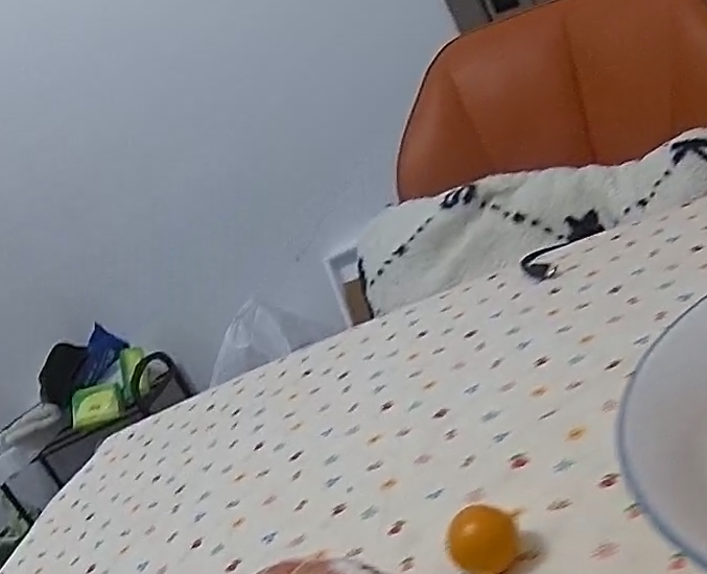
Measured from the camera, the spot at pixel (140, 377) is 75.8 in away.
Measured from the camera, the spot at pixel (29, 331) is 84.1 in away.
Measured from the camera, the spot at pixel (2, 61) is 73.9 in away.
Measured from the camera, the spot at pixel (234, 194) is 74.4 in away.
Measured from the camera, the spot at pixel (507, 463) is 12.3 in away.
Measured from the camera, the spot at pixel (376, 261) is 38.2 in away.
